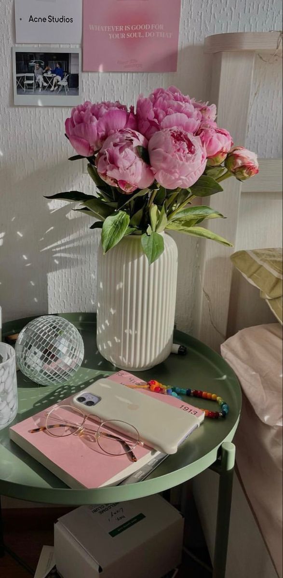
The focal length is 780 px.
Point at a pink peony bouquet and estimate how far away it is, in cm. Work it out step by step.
Position in the image: (154, 165)
Edge pixels: (48, 197), (256, 162)
Span in pixels = √((256 - 48)² + (197 - 162)²) = 211 px
Actual span ≈ 28.8 cm
Distance from the camera = focal length × actual span / span in pixels = 780 × 28.8 / 211 = 106.5 cm
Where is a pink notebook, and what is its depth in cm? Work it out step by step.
Position in the image: (80, 451)
Edge pixels: (23, 449), (202, 419)
Span in pixels = √((202 - 23)² + (449 - 419)²) = 181 px
Actual span ≈ 23.5 cm
Distance from the camera = focal length × actual span / span in pixels = 780 × 23.5 / 181 = 101.3 cm
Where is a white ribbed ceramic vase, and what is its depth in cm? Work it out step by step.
Position in the image: (136, 304)
Edge pixels: (133, 370), (140, 237)
Span in pixels = √((140 - 133)² + (370 - 237)²) = 133 px
Actual span ≈ 20.0 cm
Distance from the camera = focal length × actual span / span in pixels = 780 × 20.0 / 133 = 117.3 cm
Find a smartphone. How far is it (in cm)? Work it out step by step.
Position in the image: (137, 413)
Edge pixels: (80, 391), (188, 434)
Span in pixels = √((188 - 80)² + (434 - 391)²) = 116 px
Actual span ≈ 16.1 cm
Distance from the camera = focal length × actual span / span in pixels = 780 × 16.1 / 116 = 108.3 cm
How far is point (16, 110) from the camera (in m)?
1.259
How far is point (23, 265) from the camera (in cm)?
134.7
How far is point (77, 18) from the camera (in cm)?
121.6
